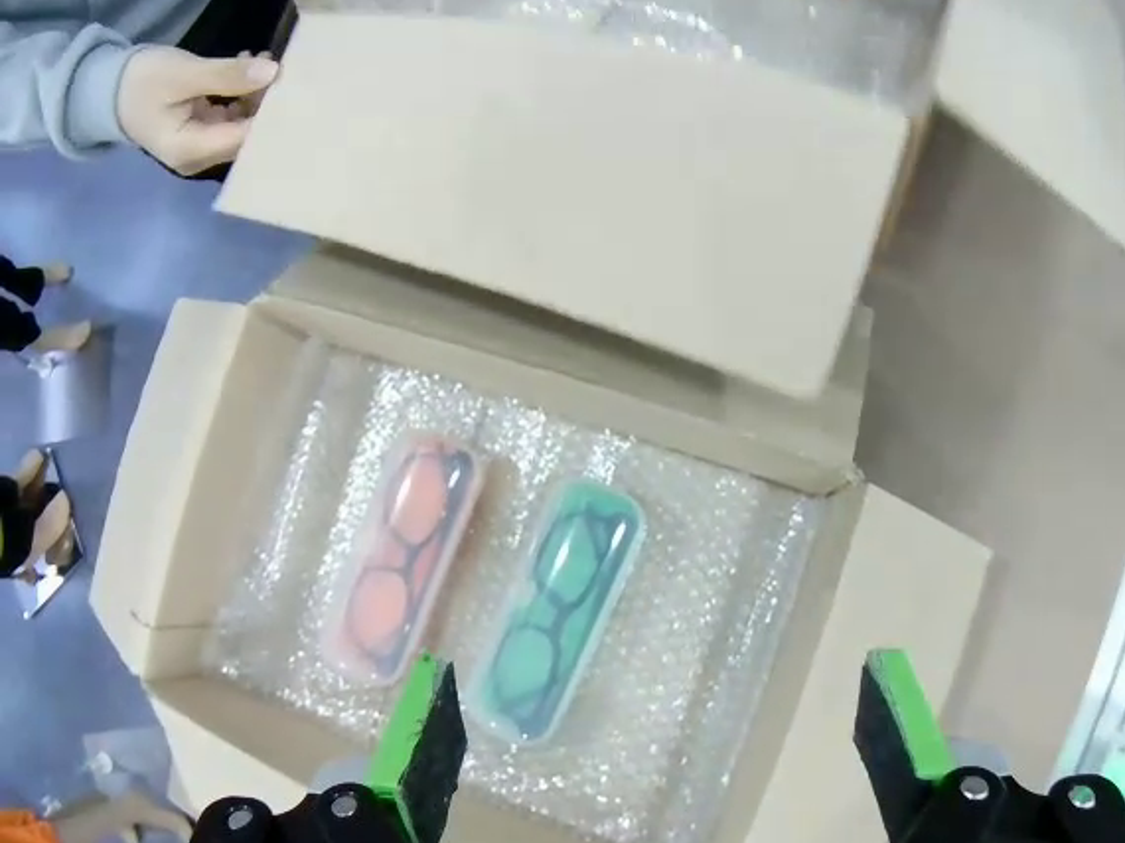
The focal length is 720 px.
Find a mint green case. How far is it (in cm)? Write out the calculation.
Location: (573, 577)
Edges: (505, 736), (608, 489)
Apparent size = sqrt((608 - 505)^2 + (736 - 489)^2) = 268 px
Physical size: about 15.9 cm
Depth = focal length * physical size / apparent size = 720 * 15.9 / 268 = 42.7 cm
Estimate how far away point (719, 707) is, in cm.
40.9
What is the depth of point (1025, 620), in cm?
40.0
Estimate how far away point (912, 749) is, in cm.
10.4
